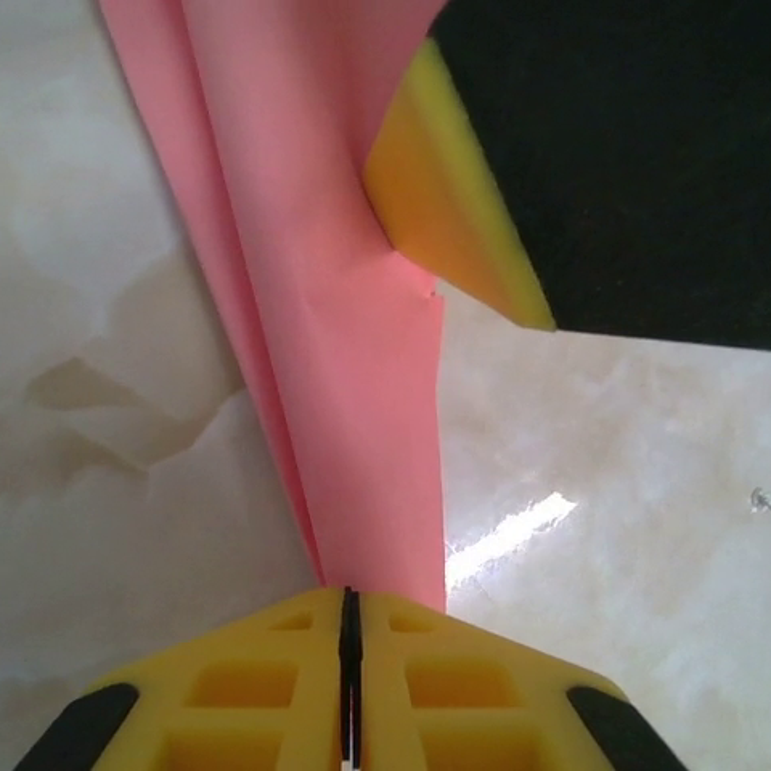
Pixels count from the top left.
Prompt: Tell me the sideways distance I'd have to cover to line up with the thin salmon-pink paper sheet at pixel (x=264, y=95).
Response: Left 1.4 cm.

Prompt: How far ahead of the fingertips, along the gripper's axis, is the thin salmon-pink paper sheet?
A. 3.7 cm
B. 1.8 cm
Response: A

